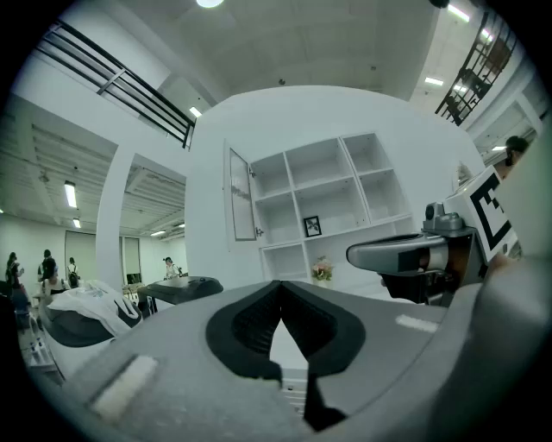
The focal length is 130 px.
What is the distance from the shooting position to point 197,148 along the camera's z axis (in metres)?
1.581

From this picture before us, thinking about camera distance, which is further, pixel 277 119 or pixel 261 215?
pixel 277 119

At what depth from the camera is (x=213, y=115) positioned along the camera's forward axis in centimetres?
162.8

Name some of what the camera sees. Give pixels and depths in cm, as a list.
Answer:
- shelving (297, 176): 105.5 cm

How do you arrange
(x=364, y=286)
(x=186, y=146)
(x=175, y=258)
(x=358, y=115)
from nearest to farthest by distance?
(x=364, y=286) < (x=358, y=115) < (x=186, y=146) < (x=175, y=258)

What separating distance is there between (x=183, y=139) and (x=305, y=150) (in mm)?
2091

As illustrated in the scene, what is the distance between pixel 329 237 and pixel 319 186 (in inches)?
14.92

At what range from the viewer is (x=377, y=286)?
2.467 ft

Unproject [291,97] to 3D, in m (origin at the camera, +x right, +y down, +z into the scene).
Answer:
(0.164, -1.442, 1.216)

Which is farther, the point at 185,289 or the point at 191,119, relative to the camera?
the point at 191,119

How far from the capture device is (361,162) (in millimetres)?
895

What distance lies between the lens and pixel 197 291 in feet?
2.265

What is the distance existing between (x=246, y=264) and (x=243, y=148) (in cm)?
119.6

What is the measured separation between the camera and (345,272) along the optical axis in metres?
0.841

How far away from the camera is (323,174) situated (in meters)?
0.990

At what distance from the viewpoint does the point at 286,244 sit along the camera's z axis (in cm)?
76.1

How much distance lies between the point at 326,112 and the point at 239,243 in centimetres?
144.2

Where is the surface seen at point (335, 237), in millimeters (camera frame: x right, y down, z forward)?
(427, 139, 895)
